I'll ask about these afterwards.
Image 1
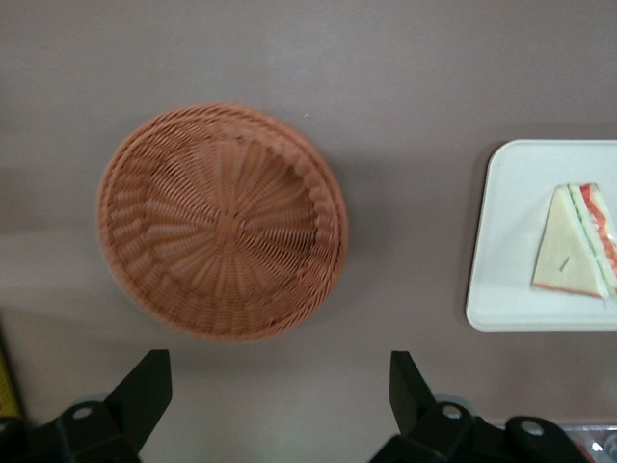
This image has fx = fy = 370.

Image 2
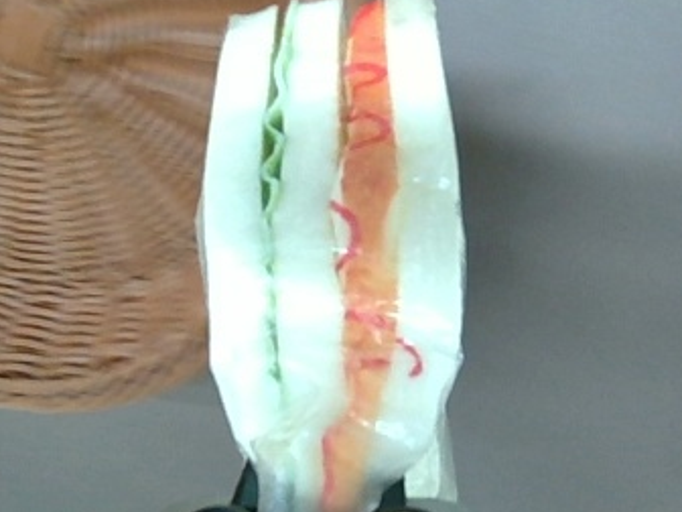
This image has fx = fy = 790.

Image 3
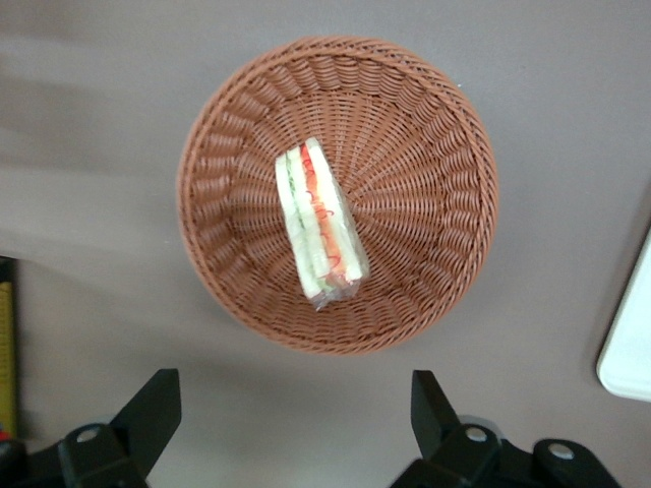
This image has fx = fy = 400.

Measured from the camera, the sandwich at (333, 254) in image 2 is 12.9 centimeters away.
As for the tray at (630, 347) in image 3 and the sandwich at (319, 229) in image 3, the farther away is the tray.
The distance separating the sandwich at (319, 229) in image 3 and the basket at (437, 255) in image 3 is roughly 14.6 centimeters.
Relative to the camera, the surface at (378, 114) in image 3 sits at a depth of 38.0 centimeters.
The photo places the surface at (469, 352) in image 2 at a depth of 34.2 centimeters.
